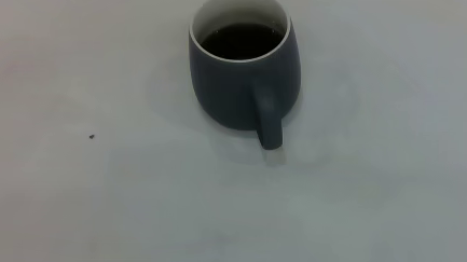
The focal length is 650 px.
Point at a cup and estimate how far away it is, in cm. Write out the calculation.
Location: (242, 40)
Edge pixels: (191, 74), (299, 67)
Size in pixels = sqrt((299 - 191)**2 + (74 - 67)**2) = 108 px
Actual size ~ 9.1 cm
Distance = focal length * actual size / size in pixels = 650 * 9.1 / 108 = 54.8 cm
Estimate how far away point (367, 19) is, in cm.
63.9
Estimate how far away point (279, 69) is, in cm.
53.3
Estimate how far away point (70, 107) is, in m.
0.589
